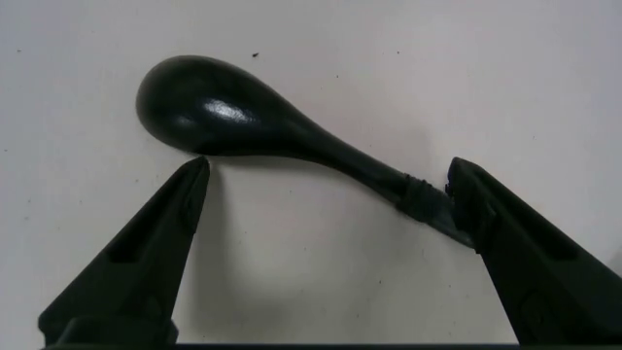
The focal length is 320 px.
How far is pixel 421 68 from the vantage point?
179 mm

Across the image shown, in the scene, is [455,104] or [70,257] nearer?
[70,257]

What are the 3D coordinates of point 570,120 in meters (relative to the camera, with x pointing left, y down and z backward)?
(-0.160, -0.033, -0.190)

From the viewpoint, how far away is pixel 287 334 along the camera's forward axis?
14.5cm

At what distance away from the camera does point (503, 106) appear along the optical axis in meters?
0.183

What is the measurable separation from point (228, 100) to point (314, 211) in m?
0.067

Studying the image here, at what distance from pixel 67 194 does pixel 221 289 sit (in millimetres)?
80

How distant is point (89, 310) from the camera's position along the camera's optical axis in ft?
0.208

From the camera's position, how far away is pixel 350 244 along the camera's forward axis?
0.513ft

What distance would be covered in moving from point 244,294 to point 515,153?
16.7 centimetres

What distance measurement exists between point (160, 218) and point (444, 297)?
14.1cm

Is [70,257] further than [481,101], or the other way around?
[481,101]

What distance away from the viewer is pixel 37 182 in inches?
5.48

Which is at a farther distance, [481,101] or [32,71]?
[481,101]

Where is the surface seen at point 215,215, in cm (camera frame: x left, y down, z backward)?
(4.4, 2.0, -14.8)

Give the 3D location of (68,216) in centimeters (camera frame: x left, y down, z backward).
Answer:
(10.6, 1.9, -13.9)

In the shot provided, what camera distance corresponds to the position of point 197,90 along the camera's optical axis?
0.400 feet

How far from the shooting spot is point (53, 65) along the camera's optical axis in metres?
0.148

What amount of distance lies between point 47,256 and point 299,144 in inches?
4.69

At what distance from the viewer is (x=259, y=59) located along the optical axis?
0.539 ft

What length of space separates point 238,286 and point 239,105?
3.21 inches
